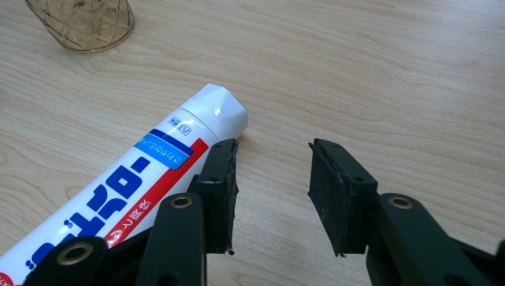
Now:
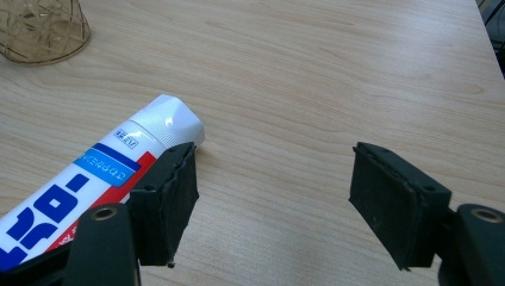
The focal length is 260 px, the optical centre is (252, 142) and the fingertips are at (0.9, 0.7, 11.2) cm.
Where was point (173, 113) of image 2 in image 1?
[221, 103]
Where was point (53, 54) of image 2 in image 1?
[102, 42]
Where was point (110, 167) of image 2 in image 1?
[167, 151]
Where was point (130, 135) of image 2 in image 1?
[184, 122]
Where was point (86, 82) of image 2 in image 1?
[133, 69]
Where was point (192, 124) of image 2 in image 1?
[238, 113]
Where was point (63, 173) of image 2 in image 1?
[127, 155]
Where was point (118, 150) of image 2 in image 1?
[173, 136]
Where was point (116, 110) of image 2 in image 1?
[162, 96]
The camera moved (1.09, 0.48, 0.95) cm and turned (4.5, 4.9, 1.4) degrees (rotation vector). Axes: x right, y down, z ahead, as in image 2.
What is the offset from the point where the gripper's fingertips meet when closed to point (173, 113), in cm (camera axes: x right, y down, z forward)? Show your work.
Match in image 1: (221, 103)
Lens distortion: small
With the camera's turn undone = (221, 103) rotated by (-4.5, -4.9, -1.4) degrees = (198, 124)
Parallax in x = 198 − 173 = 25 px
Pixels from centre = 198 − 252 = -54 px
Depth = (focal length × move right − pixels from centre × move ahead) ÷ parallax = (260 × 1.09 − (-54) × 0.95) ÷ 25 = (283.4 − (-51.3)) ÷ 25 = 334.7 ÷ 25 = 13.4 cm
Right of the camera = (x − centre x) × depth ÷ focal length = (173 − 252) × 13.4 ÷ 260 = -4.1 cm
Down from the camera = (y − centre y) × depth ÷ focal length = (113 − 142) × 13.4 ÷ 260 = -1.5 cm
From the fingertips = (right, down, depth) − fingertips = (-4.1, -1.5, 13.4) − (0.9, 0.7, 11.2) = (-5.0, -2.2, 2.2) cm
Between the fingers? no
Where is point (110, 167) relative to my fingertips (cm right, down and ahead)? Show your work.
Match in image 1: (167, 151)
Lens distortion: small
With the camera's turn undone = (167, 151) rotated by (-4.5, -4.9, -1.4) degrees = (141, 175)
Parallax in x = 141 − 110 = 31 px
Pixels from centre = 141 − 252 = -111 px
Depth = (focal length × move right − pixels from centre × move ahead) ÷ parallax = (260 × 1.09 − (-111) × 0.95) ÷ 31 = (283.4 − (-105.45)) ÷ 31 = 388.85 ÷ 31 = 12.5 cm
Right of the camera = (x − centre x) × depth ÷ focal length = (110 − 252) × 12.5 ÷ 260 = -6.8 cm
Down from the camera = (y − centre y) × depth ÷ focal length = (167 − 142) × 12.5 ÷ 260 = 1.2 cm
From the fingertips = (right, down, depth) − fingertips = (-6.8, 1.2, 12.5) − (0.9, 0.7, 11.2) = (-7.7, 0.5, 1.3) cm
Between the fingers? no
